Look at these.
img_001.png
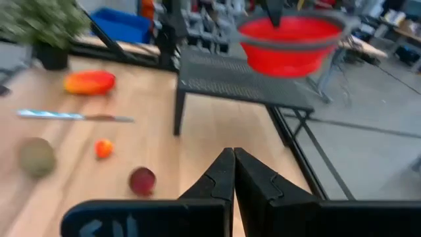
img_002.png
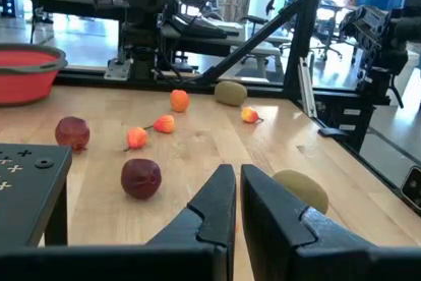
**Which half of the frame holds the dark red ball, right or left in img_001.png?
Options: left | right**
left

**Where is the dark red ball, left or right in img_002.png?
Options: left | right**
left

